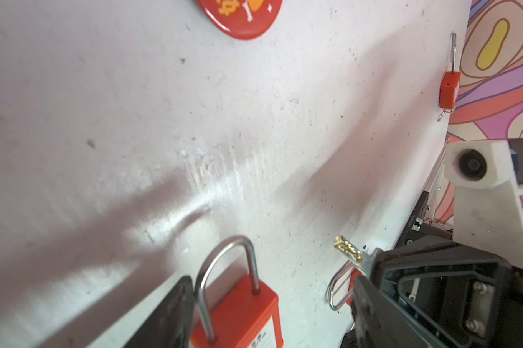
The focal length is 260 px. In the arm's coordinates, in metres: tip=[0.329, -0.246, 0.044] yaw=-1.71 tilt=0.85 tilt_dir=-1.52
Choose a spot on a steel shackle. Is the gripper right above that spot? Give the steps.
Steel shackle: at (213, 260)
Spot straight below the gripper: (213, 250)
Gap right in the image ≈ -0.007 m
Gap up in the image ≈ 0.006 m (measured parallel to the ground, though from here the point appears below the landing spot)
Image right, in the arm's axes = (cos(yaw), sin(yaw)) = (cos(-1.71), sin(-1.71)) = (-0.139, -0.990)
Image up, in the arm's axes = (-sin(yaw), cos(yaw)) = (0.990, -0.139)
Move = gap right · image right + gap up · image up = -0.007 · (-0.139, -0.990) + 0.006 · (0.990, -0.139) = (0.007, 0.006) m
New position = tip + move = (0.329, -0.246) + (0.007, 0.006) = (0.336, -0.240) m
Length of the move = √(0.007² + 0.006²) = 0.009 m
Lined up (within 0.02 m)? 0.009 < 0.02, so yes
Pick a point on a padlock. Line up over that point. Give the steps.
Padlock: at (239, 344)
Spot straight below the gripper: (213, 250)
Gap right in the image ≈ -0.005 m (measured parallel to the ground, though from here the point appears right of the landing spot)
Gap up in the image ≈ -0.031 m
Image right, in the arm's axes = (cos(yaw), sin(yaw)) = (cos(-1.71), sin(-1.71)) = (-0.139, -0.990)
Image up, in the arm's axes = (-sin(yaw), cos(yaw)) = (0.990, -0.139)
Move = gap right · image right + gap up · image up = -0.005 · (-0.139, -0.990) + (-0.031) · (0.990, -0.139) = (-0.030, 0.009) m
New position = tip + move = (0.329, -0.246) + (-0.030, 0.009) = (0.299, -0.237) m
Length of the move = √((-0.030)² + 0.009²) = 0.031 m
Lined up before moving (within 0.02 m)? 0.031 ≥ 0.02, so no
